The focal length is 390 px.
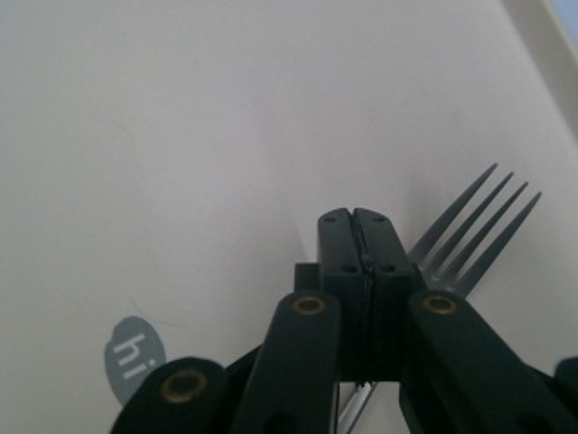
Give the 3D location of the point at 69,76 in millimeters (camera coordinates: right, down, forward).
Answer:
(-85, -54, 158)

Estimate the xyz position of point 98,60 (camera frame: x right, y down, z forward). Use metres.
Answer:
(-0.075, -0.062, 0.159)

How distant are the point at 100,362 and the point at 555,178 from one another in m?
0.174

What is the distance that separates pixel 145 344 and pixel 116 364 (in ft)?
0.035

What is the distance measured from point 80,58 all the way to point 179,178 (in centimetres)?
6.6

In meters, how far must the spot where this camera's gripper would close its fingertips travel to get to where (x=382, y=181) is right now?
0.043

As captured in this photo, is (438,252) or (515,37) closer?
(438,252)

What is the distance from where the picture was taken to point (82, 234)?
14.1 cm

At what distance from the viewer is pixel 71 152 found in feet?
0.490

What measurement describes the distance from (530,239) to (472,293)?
0.031 m

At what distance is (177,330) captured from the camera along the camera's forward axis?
132 mm

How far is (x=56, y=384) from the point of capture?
128 millimetres

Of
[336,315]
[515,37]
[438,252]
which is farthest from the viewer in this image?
[515,37]

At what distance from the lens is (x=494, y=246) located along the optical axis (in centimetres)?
13.6

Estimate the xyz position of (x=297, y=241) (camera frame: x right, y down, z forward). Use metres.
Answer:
(0.003, 0.009, 0.139)

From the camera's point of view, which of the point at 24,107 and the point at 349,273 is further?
the point at 24,107

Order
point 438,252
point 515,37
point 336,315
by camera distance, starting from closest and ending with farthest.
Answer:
1. point 336,315
2. point 438,252
3. point 515,37

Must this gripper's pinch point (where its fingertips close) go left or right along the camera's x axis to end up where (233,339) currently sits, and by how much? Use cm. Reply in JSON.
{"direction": "left", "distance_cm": 3.5}

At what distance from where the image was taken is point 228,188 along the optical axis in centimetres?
14.4

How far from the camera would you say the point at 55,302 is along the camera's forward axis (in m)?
0.135

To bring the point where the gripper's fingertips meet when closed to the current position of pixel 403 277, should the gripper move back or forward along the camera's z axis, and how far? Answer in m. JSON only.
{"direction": "back", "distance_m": 0.037}

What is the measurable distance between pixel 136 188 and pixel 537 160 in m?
0.151

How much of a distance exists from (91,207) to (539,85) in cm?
17.8

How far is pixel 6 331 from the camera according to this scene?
0.436 feet

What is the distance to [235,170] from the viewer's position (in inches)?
5.76

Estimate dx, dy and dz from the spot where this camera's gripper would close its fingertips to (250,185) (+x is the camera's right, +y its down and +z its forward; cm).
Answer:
(-3.1, -2.0, 3.3)
